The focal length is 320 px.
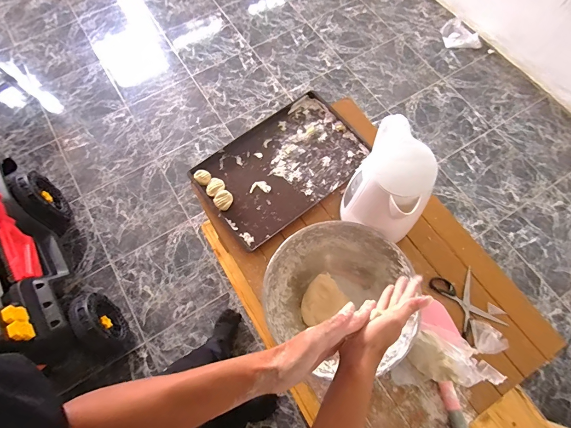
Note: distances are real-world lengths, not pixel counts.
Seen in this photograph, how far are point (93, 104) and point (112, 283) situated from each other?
1.008 metres

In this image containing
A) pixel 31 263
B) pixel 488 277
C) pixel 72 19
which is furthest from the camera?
pixel 72 19

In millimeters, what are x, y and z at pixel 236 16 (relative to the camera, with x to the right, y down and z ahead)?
(-298, -1210, 1989)

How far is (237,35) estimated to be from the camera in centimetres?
192.7

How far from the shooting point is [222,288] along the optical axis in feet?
4.616

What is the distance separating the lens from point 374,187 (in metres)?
0.514

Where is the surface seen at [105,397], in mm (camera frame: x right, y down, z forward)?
(-197, 201, 346)

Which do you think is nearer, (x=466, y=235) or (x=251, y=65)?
(x=466, y=235)

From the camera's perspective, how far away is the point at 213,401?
35.4 centimetres

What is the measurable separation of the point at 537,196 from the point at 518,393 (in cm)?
94.8

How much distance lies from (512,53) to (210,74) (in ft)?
5.455

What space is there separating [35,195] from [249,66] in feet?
4.055

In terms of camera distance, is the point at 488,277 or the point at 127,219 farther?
the point at 127,219

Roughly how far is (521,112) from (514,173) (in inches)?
14.14

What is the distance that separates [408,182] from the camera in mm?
494

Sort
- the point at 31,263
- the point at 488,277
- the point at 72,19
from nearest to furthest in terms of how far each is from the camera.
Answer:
the point at 488,277 < the point at 31,263 < the point at 72,19

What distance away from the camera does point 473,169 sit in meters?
1.552

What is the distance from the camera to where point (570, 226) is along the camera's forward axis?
1.416 m

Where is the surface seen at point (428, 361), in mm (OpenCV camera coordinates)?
(252, 260, 551)

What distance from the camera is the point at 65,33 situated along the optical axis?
6.460ft

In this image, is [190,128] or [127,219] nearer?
[127,219]

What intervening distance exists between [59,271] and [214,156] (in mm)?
934

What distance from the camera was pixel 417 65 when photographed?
1.790 meters
